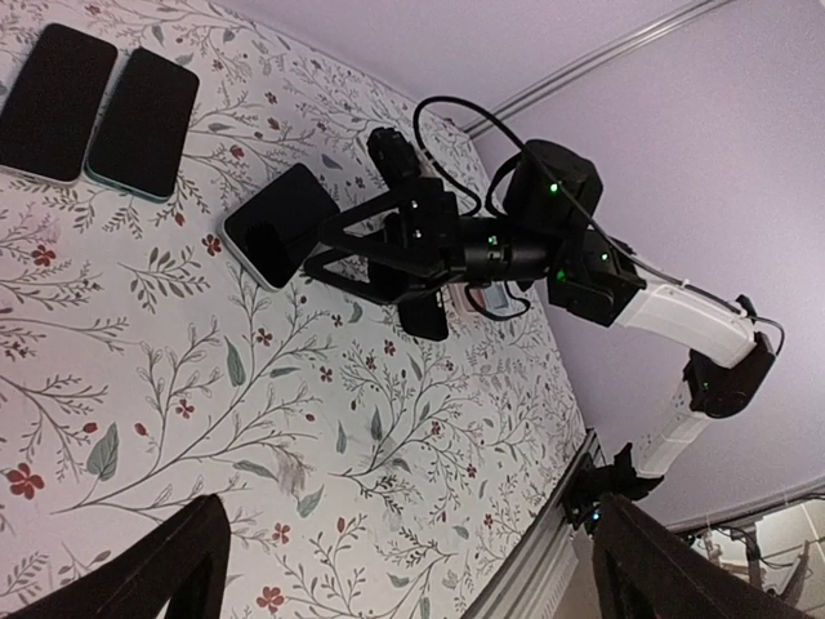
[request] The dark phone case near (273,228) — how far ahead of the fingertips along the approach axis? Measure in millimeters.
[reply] The dark phone case near (273,228) is 277 mm ahead.
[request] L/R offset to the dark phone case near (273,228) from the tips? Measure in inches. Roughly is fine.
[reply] 4 in left, approximately.
